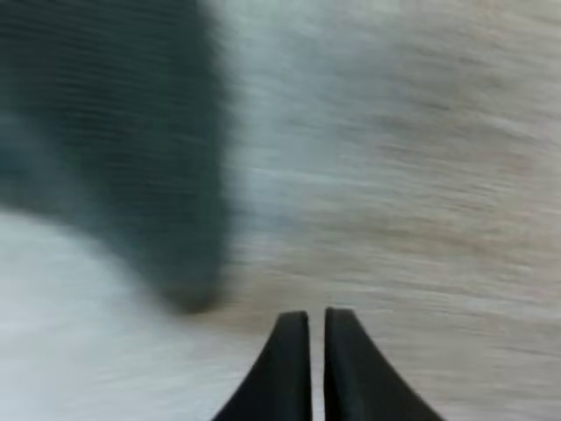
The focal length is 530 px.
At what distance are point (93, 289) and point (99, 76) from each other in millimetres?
67

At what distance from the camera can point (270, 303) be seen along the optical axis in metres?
0.17

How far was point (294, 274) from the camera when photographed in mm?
166

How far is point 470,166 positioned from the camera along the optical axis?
15.4cm

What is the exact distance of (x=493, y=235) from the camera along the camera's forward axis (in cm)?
15.7

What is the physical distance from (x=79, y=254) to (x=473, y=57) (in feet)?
0.43

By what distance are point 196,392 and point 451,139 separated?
11.4 centimetres

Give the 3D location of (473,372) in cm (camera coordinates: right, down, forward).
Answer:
(5.7, 4.7, 16.5)

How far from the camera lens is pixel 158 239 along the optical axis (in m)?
0.17

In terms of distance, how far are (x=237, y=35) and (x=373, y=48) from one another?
3.9 centimetres

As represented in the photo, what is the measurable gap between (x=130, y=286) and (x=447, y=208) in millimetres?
101

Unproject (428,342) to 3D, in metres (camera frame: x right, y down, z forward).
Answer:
(0.043, 0.038, 0.165)

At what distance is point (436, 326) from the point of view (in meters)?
0.16

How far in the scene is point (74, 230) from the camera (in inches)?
6.62

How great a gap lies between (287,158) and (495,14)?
6.9 cm

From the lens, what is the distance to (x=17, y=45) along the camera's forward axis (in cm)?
15.6

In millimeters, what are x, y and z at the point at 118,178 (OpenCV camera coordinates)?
(-51, -12, 164)

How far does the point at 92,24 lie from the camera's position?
0.15 meters
